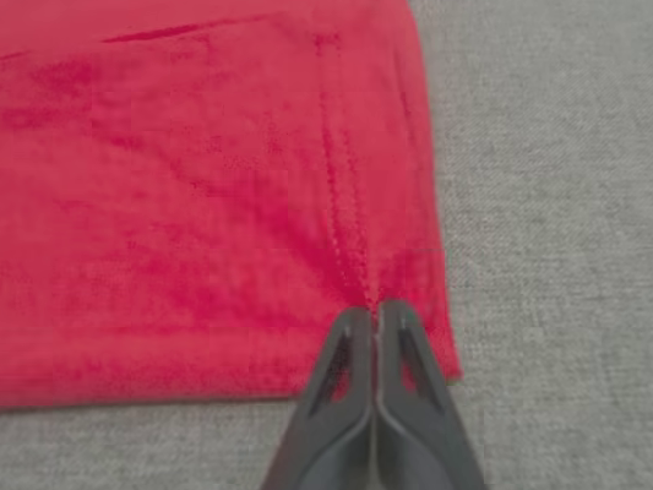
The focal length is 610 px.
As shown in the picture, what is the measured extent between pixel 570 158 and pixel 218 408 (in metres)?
0.089

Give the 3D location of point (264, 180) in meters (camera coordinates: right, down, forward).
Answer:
(-0.012, -0.012, 0.119)

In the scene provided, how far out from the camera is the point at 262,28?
14.3 cm

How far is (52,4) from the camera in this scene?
163 mm

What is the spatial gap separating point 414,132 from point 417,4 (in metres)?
0.061

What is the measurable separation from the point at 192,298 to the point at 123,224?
0.88 inches

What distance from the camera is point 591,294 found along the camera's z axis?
4.23 inches

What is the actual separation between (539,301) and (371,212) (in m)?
0.035

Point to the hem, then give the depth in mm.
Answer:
(379, 299), 102 mm

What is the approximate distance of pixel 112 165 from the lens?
125mm

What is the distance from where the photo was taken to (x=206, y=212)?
0.117 meters

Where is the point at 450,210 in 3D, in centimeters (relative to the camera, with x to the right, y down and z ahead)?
(2.5, -0.7, 12.2)

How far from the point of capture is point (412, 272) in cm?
10.6

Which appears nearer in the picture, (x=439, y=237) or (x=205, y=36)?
(x=439, y=237)

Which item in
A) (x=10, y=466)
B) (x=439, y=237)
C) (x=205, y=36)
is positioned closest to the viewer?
(x=10, y=466)

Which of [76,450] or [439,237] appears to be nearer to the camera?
[76,450]

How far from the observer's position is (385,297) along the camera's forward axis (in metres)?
0.102

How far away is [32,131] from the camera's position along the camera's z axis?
13.2cm
